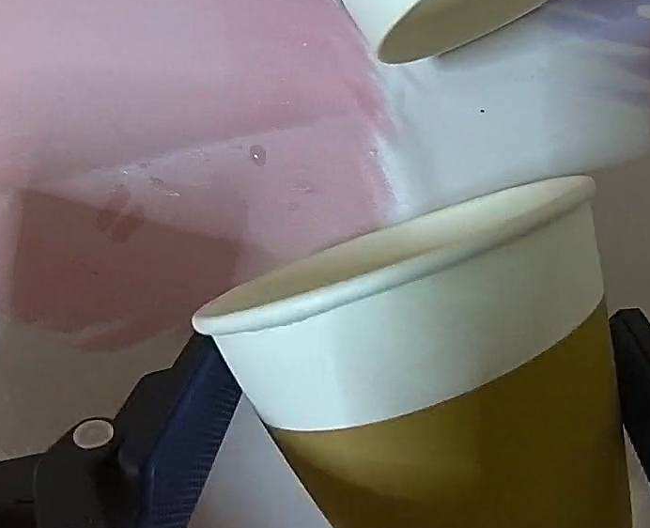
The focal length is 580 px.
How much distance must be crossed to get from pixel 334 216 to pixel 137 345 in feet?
0.24

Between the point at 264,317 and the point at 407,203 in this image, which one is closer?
the point at 264,317

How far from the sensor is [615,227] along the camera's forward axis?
0.491 ft

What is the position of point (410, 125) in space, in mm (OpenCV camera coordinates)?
(23, -38, 156)

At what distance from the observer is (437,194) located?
0.16m

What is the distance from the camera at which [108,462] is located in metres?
0.08

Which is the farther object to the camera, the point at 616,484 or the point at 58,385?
the point at 58,385

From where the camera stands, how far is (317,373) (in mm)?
84

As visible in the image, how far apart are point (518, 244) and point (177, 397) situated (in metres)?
0.06

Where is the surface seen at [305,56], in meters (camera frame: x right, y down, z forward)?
(-0.006, -0.059, 0.159)

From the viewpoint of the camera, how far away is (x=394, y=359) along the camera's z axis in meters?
0.08

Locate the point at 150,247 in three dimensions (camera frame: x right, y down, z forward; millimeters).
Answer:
(-52, -4, 166)

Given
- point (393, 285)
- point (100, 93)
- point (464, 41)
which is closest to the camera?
point (393, 285)

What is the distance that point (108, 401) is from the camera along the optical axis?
0.560ft

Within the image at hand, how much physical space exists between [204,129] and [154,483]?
110 millimetres

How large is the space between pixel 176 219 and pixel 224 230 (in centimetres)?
1.5

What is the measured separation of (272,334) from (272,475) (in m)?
0.10

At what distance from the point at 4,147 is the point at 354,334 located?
155 millimetres

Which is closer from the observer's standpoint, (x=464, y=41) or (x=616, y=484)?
(x=616, y=484)

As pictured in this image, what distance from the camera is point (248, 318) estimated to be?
0.09 metres

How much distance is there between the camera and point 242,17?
161mm

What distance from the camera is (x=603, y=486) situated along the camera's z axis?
91mm

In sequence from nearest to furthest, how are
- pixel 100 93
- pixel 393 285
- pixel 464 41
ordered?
pixel 393 285 → pixel 464 41 → pixel 100 93
